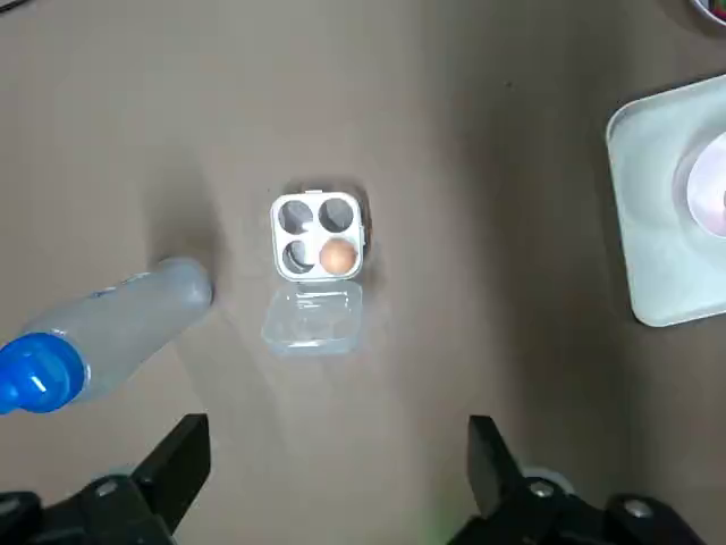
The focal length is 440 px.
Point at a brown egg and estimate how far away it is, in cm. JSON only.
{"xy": [338, 254], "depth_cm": 49.9}
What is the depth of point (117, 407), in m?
0.616
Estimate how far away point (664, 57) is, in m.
0.472
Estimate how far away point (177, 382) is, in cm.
60.1
